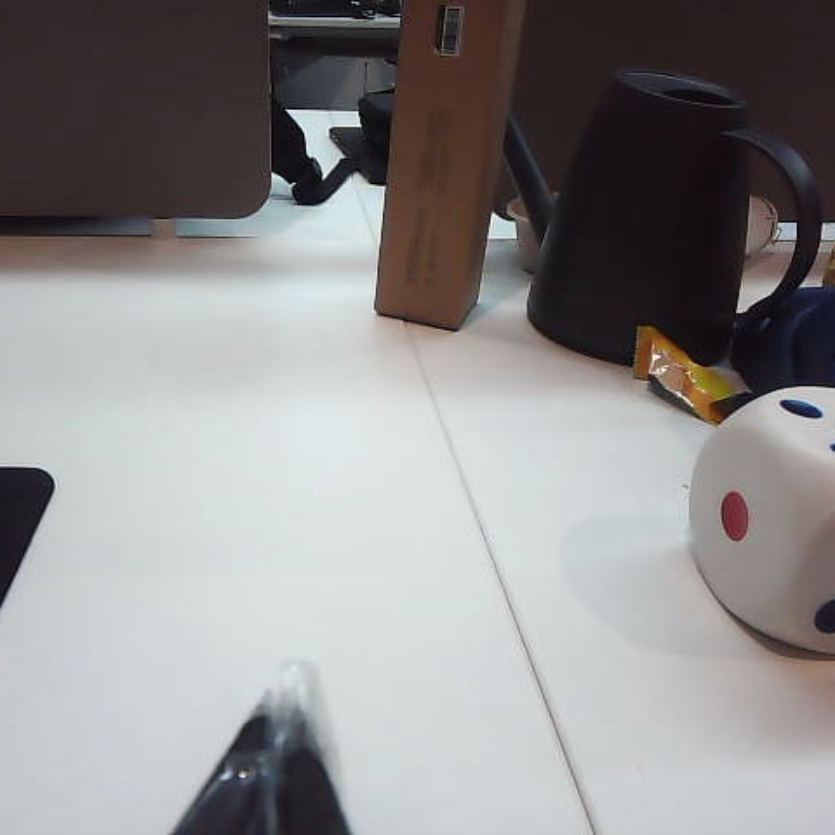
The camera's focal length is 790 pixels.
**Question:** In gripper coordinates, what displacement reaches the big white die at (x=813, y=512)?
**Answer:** 6.6 in to the right, then 3.7 in down, then 6.4 in forward

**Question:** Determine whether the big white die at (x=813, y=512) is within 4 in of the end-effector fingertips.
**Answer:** no

